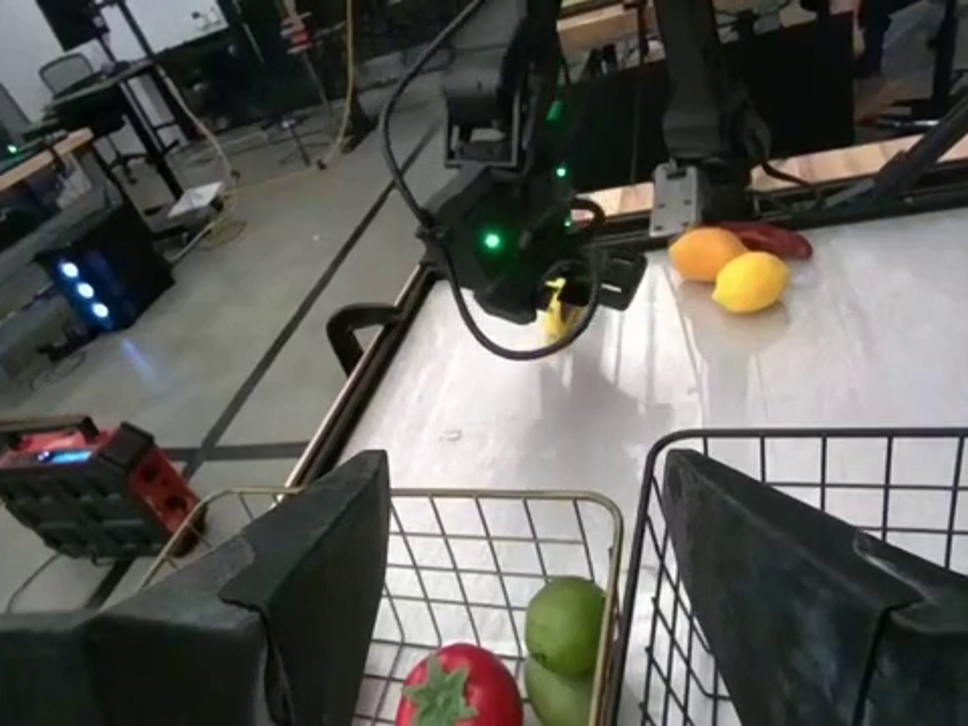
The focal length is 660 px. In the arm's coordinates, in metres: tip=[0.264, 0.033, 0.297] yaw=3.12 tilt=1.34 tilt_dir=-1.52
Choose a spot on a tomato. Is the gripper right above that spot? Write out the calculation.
Tomato: pixel (462, 686)
Spot straight below the gripper: below the picture
Error right in the picture ≈ -0.080 m
Error up in the picture ≈ 0.108 m
Picture right, in the arm's axes = (cos(yaw), sin(yaw)) = (cos(3.12), sin(3.12)) = (-1.000, 0.022)
Picture up, in the arm's axes = (-sin(yaw), cos(yaw)) = (-0.022, -1.000)
Move = error right × picture right + error up × picture up = -0.080 × (-1.000, 0.022) + 0.108 × (-0.022, -1.000) = (0.078, -0.110) m
New position = tip + move = (0.264, 0.033) + (0.078, -0.110) = (0.342, -0.077) m
Distance to move = √(0.078² + (-0.110)²) = 0.135 m
Lined up (within 0.02 m)? 0.135 ≥ 0.02, so no
